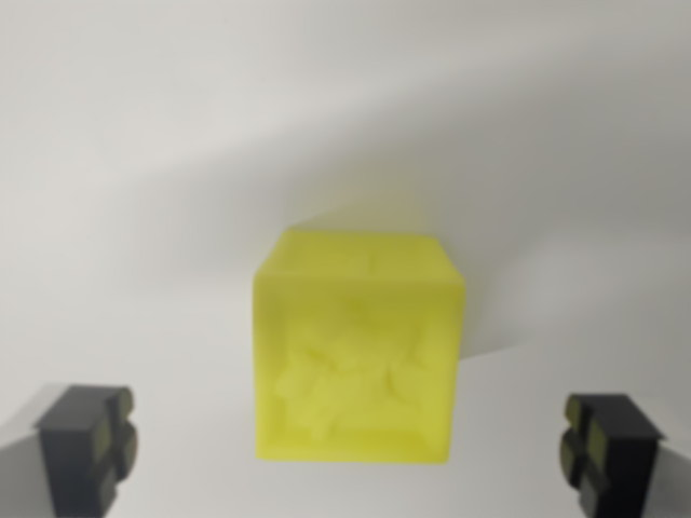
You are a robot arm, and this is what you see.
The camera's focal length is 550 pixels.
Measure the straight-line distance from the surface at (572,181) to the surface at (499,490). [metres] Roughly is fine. 0.12
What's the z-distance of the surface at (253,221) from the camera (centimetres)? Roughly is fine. 19
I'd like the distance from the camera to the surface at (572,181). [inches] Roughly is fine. 7
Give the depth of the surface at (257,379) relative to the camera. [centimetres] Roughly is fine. 14
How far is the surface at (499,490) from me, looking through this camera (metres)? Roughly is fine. 0.22
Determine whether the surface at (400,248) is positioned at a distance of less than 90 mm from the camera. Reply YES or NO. NO
